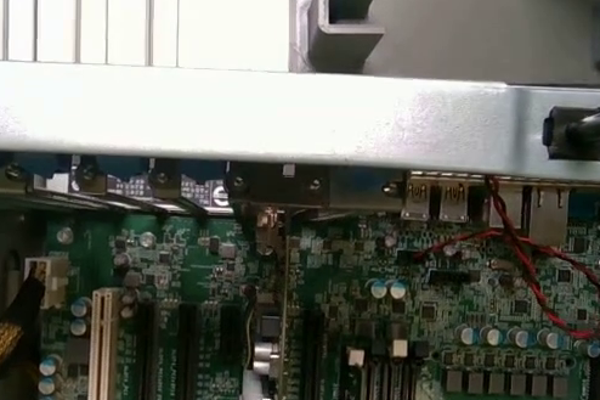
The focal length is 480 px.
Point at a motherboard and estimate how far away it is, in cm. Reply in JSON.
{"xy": [430, 358], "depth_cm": 23.8}
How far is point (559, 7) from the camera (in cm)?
24.7
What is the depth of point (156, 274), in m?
0.240
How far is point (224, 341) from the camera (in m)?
0.236
